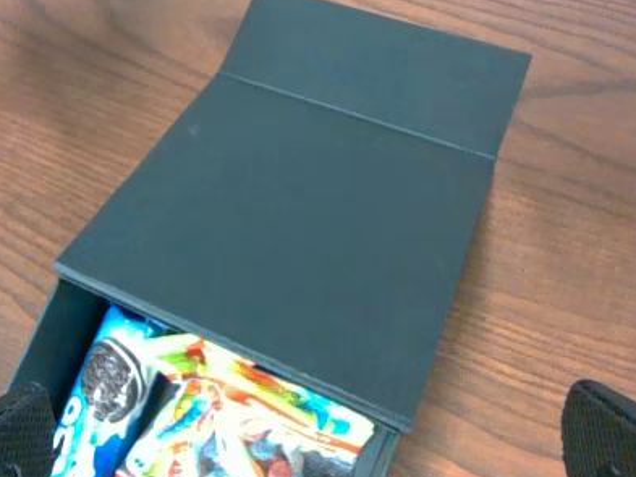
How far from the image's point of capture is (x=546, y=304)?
318 mm

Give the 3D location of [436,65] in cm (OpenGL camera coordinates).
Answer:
(7.9, 11.7, -35.5)

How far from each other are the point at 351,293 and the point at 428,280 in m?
0.042

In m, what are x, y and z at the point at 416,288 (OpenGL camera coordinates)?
(0.052, -0.026, -0.279)

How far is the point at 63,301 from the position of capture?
287mm

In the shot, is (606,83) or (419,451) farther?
(606,83)

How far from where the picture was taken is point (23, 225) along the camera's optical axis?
37.2cm

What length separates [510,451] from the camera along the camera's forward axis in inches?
12.02

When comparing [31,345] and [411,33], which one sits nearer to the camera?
[31,345]

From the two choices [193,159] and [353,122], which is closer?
[193,159]

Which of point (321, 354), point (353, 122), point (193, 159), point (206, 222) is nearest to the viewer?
point (321, 354)

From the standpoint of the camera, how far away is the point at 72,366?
31.1 cm

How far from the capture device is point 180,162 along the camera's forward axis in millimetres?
322

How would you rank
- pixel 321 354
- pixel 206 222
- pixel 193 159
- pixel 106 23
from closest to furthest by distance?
pixel 321 354 → pixel 206 222 → pixel 193 159 → pixel 106 23

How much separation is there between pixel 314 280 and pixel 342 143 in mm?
104

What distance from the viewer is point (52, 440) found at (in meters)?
0.096

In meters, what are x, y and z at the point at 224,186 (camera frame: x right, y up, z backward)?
(-0.056, 0.031, -0.313)

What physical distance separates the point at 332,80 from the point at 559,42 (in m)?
0.151

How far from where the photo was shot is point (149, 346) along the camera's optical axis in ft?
0.995

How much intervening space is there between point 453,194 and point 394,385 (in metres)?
0.126

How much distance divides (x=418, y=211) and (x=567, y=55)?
0.497 ft

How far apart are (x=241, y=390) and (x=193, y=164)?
139 millimetres

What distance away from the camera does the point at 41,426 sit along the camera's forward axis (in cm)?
9.2
